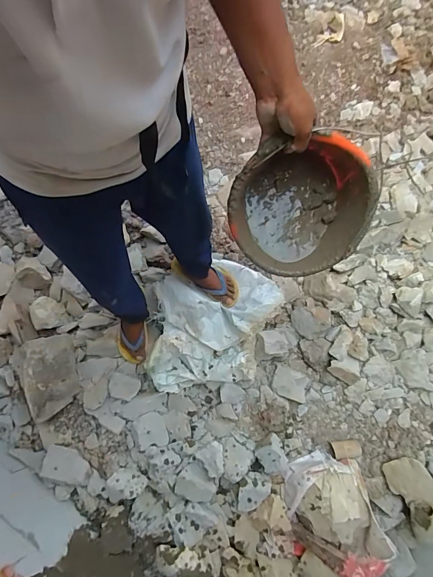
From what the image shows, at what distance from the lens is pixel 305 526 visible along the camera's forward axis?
3.671ft

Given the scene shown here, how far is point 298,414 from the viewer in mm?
1272

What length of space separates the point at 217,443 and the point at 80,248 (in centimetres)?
83.8

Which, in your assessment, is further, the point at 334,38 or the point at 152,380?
the point at 334,38

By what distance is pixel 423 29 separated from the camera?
5.824ft

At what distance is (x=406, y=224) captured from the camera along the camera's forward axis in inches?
56.52

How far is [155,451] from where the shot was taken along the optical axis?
1.16m

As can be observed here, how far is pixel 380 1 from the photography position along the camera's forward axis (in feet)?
6.04

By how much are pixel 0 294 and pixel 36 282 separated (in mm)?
141

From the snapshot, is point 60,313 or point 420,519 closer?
point 420,519

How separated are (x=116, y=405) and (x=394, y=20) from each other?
7.361 ft

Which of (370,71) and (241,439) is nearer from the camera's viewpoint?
(241,439)

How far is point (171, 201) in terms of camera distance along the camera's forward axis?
2.343 ft

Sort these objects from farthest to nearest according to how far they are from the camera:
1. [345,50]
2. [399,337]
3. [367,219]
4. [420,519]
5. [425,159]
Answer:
[345,50] > [425,159] > [399,337] > [420,519] > [367,219]

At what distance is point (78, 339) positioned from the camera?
1314mm

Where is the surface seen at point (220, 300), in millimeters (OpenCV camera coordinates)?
(13, 47, 1288)

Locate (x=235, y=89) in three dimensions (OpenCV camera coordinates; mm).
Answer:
(85, -887, 1578)

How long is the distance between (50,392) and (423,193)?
65.62 inches

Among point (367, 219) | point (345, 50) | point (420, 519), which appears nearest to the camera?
point (367, 219)

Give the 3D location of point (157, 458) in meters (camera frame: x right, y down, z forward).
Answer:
(-0.199, 0.577, 1.152)

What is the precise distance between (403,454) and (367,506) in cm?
22.7

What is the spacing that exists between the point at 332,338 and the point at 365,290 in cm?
23.7

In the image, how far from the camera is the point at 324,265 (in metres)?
0.64
